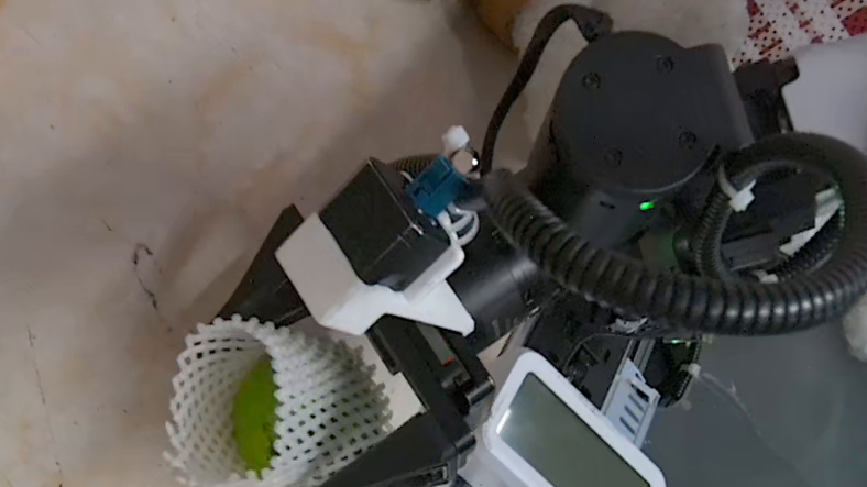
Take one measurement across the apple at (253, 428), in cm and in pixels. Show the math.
Physical size ≈ 4.8 cm
Opposite edges: (252, 473), (257, 359)
Size in pixels = √((257 - 252)² + (473 - 359)²) = 114 px
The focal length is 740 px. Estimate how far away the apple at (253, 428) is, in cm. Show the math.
Depth = focal length × physical size / size in pixels = 740 × 4.8 / 114 = 31.2 cm
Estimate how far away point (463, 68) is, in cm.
54.6
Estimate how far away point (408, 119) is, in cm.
50.5
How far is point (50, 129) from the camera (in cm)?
37.2
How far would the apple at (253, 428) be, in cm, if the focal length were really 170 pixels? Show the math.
Depth = focal length × physical size / size in pixels = 170 × 4.8 / 114 = 7.2 cm
